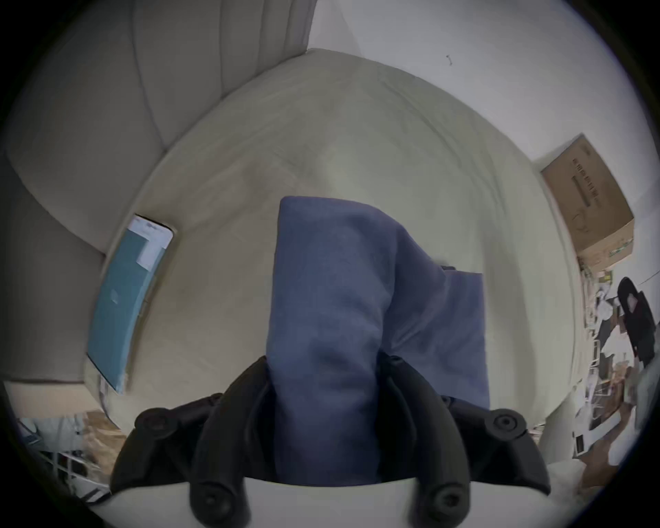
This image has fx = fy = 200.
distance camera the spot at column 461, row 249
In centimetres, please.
Approximately 20.6 cm
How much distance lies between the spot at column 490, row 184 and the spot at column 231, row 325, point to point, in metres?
Approximately 0.476 m
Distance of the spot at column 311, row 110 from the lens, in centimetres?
Approximately 24.9 cm
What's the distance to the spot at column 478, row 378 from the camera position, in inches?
Approximately 5.8 in
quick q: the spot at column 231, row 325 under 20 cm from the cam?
Yep
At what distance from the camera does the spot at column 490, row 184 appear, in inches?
Approximately 11.2 in
